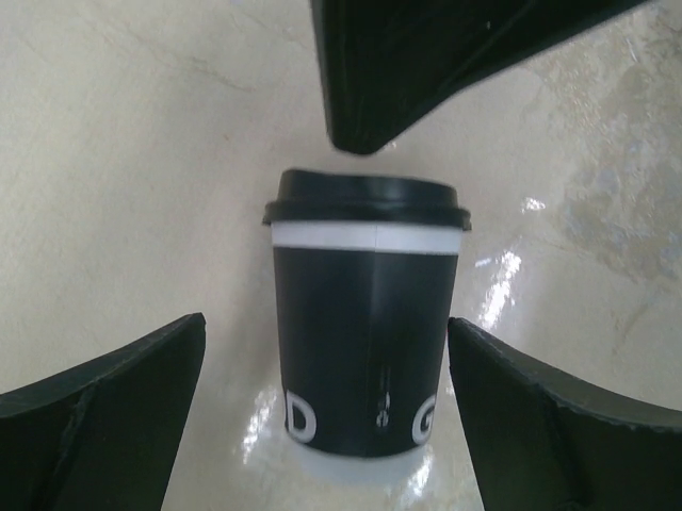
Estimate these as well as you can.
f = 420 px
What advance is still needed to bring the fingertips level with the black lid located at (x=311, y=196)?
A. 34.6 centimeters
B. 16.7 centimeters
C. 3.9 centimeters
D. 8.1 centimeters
C

